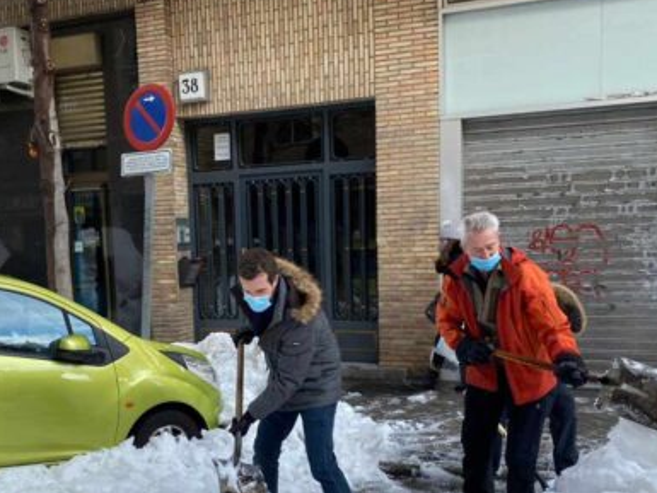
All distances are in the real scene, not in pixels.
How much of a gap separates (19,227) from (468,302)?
7923 mm

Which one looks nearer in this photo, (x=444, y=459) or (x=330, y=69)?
(x=444, y=459)

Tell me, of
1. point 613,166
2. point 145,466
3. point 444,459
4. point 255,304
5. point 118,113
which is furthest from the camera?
point 118,113

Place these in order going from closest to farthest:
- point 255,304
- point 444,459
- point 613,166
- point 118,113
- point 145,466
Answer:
point 255,304, point 145,466, point 444,459, point 613,166, point 118,113

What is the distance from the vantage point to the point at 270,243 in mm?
9051

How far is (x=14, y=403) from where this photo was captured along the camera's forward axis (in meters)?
4.15

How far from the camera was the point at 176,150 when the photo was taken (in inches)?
355

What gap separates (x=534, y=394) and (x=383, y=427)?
7.96ft

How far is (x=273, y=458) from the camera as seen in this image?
12.6 feet

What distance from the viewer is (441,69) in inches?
320

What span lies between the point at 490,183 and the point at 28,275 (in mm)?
6553

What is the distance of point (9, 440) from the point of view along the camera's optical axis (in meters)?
4.16

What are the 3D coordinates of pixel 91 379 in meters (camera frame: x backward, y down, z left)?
(-4.45, 0.85, 1.52)

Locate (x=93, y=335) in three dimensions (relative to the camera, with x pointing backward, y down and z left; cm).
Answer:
(-464, 59, 157)

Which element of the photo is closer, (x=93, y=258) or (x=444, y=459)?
(x=444, y=459)

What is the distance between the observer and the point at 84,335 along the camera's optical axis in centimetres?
460

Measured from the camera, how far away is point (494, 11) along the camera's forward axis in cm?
799

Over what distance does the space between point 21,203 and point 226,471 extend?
24.8 feet

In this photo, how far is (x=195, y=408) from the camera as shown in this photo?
4.98 meters

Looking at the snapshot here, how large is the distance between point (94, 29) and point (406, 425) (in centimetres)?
658

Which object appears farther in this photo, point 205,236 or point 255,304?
point 205,236

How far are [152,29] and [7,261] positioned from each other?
4.11m

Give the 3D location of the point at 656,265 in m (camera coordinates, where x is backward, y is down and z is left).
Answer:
(-7.80, 0.19, -3.36)
